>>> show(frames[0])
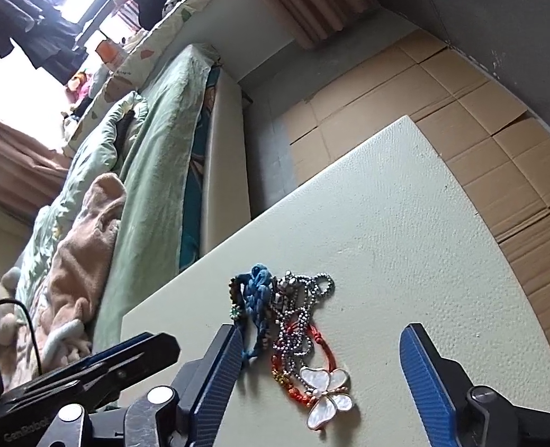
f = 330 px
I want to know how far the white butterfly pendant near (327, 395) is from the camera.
17.0 cm

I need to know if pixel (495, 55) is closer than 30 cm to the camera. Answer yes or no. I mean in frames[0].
No

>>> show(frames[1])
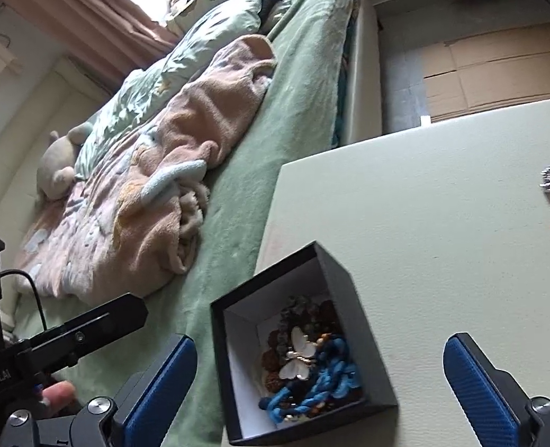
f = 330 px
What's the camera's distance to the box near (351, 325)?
18.6 cm

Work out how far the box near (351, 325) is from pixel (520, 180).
17.5 cm

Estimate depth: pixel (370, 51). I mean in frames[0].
116.5 cm

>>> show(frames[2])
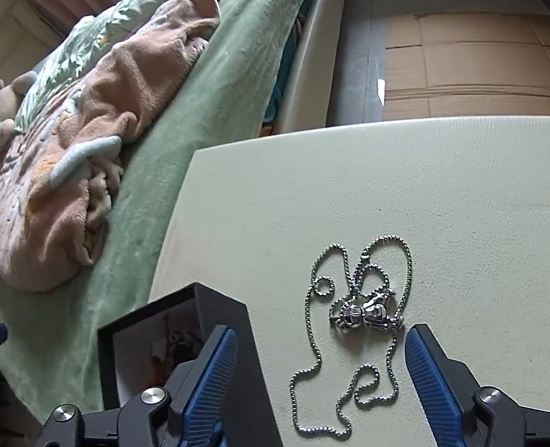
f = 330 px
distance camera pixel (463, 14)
87.0 cm

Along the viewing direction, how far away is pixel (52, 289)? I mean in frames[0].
53.3 cm

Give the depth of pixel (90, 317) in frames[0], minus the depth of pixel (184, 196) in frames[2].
18.7 cm

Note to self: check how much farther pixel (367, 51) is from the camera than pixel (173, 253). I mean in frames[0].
58.3 cm

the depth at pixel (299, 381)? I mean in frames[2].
18.7 cm

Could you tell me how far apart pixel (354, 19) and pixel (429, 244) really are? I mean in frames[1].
103.6 cm

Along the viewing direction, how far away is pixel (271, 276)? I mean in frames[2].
23.0 cm

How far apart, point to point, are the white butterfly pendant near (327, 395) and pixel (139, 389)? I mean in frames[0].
25.5 cm

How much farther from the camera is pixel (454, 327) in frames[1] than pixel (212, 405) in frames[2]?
10.0 cm

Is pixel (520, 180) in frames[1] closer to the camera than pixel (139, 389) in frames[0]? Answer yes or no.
Yes

